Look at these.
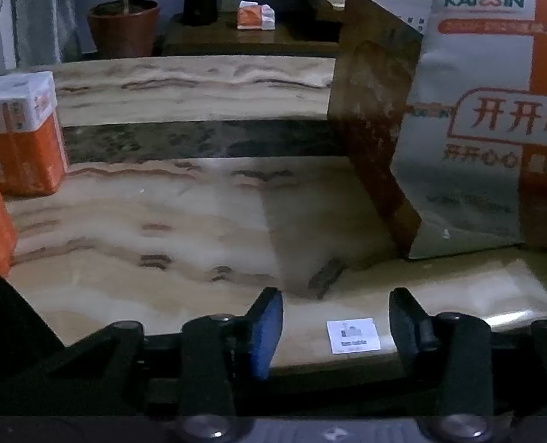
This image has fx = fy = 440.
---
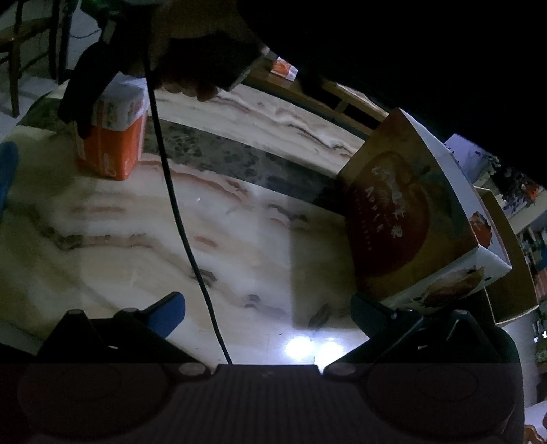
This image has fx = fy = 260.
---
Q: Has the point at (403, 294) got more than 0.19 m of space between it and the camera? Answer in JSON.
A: {"estimate": true}
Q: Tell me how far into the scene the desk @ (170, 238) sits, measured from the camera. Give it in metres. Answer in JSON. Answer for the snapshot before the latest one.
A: {"estimate_m": 0.436}
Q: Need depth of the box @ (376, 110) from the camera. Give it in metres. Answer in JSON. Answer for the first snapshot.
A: {"estimate_m": 0.469}
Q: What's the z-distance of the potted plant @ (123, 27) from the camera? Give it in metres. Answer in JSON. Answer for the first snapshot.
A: {"estimate_m": 1.199}
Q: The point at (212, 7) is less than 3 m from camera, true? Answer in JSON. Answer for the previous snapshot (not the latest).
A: {"estimate": true}
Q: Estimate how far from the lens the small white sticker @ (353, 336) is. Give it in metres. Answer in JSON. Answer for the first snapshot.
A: {"estimate_m": 0.359}
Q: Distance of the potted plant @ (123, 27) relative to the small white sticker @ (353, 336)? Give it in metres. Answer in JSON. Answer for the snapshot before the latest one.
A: {"estimate_m": 1.213}
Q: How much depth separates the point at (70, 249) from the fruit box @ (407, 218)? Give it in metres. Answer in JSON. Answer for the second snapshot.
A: {"estimate_m": 0.096}
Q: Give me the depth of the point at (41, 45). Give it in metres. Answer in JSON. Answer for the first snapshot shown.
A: {"estimate_m": 1.223}
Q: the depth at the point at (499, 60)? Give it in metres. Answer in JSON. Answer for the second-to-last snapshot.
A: {"estimate_m": 0.121}
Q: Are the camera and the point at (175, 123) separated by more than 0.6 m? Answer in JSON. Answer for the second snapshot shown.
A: {"estimate": false}
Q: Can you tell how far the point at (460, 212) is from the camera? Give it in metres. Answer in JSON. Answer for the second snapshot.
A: {"estimate_m": 0.240}
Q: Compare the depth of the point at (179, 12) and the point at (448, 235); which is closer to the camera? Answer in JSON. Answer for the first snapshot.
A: {"estimate": "point at (448, 235)"}
